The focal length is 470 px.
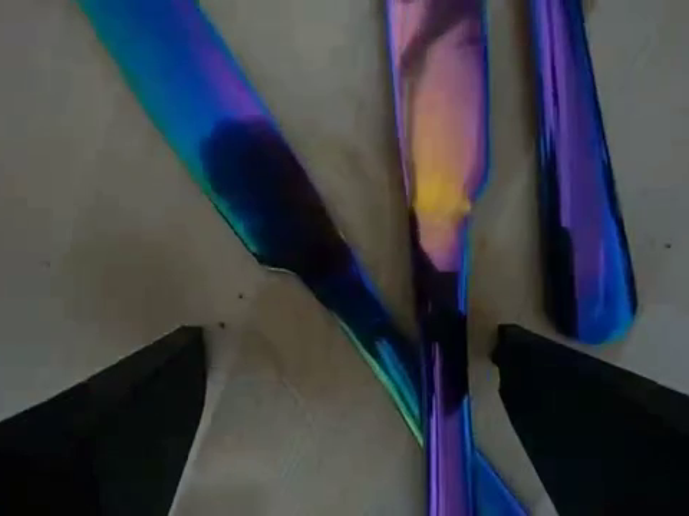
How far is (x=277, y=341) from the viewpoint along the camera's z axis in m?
0.086

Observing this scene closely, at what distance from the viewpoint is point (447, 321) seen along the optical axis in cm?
9.0

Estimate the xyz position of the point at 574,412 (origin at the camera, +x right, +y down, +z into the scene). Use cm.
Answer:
(3.5, 2.4, 7.4)

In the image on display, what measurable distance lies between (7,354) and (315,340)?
0.058 metres

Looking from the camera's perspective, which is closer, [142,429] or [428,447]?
[142,429]

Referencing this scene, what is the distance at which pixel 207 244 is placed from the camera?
0.266 feet

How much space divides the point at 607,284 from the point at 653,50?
1.63 inches

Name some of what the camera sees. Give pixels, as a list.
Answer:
- blue knife blade (260, 214)

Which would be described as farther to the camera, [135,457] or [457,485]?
[457,485]

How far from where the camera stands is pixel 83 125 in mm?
74

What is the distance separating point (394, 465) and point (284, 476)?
0.073 ft

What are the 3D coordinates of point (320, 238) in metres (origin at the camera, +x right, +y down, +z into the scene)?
(-0.004, -0.004, 0.085)

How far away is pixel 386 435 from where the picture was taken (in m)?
0.093

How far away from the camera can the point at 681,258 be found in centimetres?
9.0

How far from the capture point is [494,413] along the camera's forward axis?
9.7 cm

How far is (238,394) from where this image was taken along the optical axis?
88 millimetres

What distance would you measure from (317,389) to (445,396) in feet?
0.082
